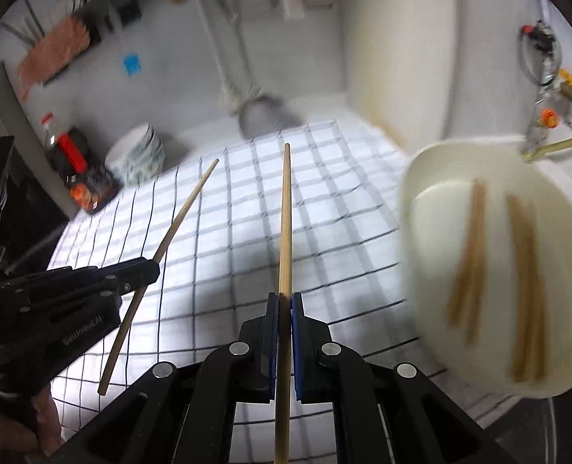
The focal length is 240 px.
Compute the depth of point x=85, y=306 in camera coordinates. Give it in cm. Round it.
8 cm

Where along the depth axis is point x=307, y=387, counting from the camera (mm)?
64 mm

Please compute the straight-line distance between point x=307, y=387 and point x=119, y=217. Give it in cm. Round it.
44 cm

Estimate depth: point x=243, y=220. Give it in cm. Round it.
31 cm

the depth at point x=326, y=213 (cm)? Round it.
29 cm

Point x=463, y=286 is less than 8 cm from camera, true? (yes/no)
no

